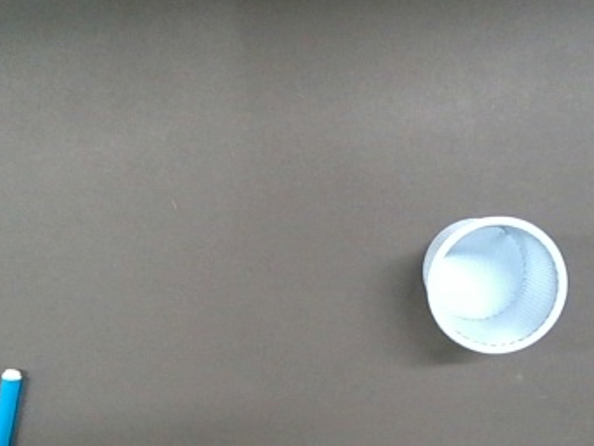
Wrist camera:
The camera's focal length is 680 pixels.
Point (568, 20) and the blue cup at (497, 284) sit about 20.6 centimetres from each other.
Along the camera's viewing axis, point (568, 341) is 52.6 centimetres out.
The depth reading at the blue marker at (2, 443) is 55.4 centimetres.
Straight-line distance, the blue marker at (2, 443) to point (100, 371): 10.4 centimetres.
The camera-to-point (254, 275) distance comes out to 54.3 centimetres.
